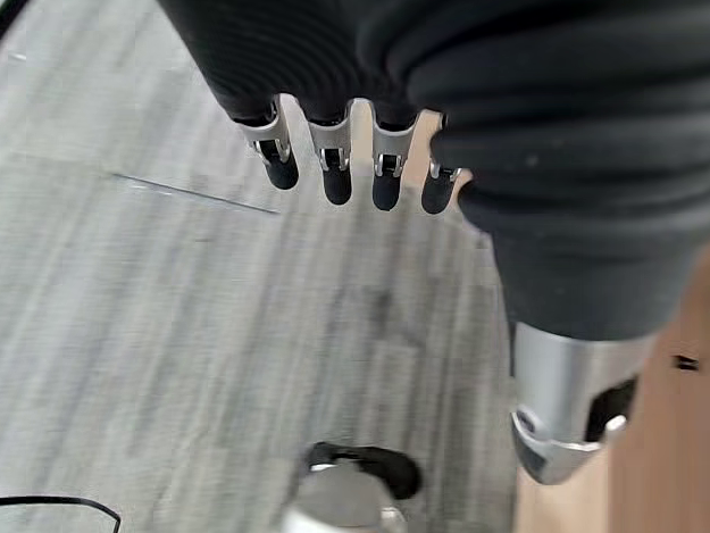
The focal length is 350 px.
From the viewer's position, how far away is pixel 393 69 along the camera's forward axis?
0.213ft

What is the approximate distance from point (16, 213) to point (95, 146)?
0.601 feet

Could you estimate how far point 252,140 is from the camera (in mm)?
149

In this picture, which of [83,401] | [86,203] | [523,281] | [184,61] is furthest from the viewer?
[184,61]

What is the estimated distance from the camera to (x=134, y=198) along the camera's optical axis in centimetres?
68.5

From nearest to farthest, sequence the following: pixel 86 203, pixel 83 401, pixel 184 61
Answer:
pixel 83 401 < pixel 86 203 < pixel 184 61

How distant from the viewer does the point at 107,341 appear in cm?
59.6

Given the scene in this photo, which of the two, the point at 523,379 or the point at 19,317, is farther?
the point at 19,317

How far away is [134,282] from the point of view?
0.632m

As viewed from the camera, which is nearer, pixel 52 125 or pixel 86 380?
pixel 86 380

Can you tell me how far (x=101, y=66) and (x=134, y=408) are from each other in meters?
0.700

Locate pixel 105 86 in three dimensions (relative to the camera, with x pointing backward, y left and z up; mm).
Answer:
(-763, 510, 365)

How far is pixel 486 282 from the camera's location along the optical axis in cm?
68.1

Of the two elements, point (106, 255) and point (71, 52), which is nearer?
point (106, 255)

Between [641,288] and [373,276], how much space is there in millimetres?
614

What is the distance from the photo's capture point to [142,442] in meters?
0.549

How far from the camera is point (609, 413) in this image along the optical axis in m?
0.067

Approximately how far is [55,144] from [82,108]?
9.3cm

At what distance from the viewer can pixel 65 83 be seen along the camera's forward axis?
0.759 meters

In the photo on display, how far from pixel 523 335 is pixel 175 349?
638mm

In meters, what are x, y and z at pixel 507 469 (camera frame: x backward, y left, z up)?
(-0.572, -0.253, -0.338)

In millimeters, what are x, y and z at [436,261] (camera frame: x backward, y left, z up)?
(-687, -159, 8)

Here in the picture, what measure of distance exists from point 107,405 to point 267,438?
25.8 centimetres
